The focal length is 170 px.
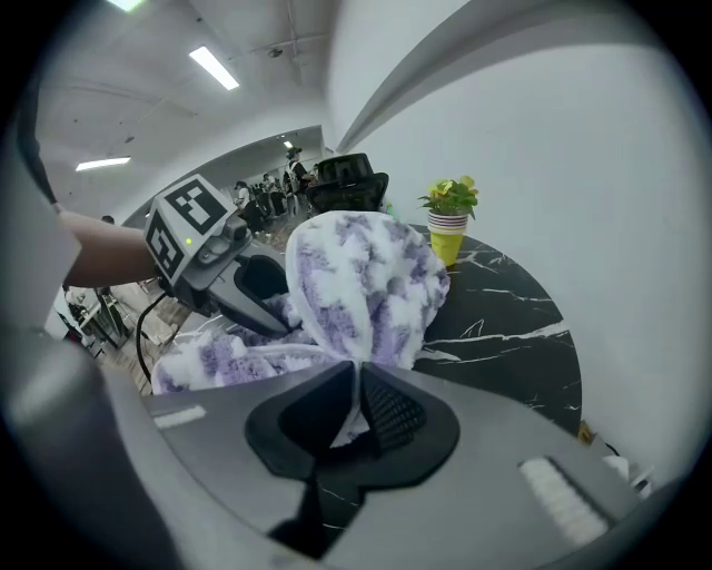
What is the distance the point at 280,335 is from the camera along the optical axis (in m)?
0.165

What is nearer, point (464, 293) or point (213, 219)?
point (213, 219)

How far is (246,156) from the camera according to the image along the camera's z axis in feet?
10.503

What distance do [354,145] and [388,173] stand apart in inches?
50.78

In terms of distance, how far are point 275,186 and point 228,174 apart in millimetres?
1327

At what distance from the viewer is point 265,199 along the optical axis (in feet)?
13.161

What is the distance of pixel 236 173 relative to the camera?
3.359 metres

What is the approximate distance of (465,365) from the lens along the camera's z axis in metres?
0.162

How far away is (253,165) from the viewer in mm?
3425

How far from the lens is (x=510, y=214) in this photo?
1.546 ft

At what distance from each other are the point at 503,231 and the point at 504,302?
0.499 metres

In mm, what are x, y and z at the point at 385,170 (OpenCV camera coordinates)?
(238, -1056, 1440)

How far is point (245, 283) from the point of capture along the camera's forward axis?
194mm

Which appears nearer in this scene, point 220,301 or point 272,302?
point 220,301

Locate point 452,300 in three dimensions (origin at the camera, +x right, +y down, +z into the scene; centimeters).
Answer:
(14.6, 3.1, 24.8)

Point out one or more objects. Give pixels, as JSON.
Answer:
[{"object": "towel", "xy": [363, 284]}]

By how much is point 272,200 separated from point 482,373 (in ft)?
17.355

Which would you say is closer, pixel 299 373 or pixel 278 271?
pixel 299 373
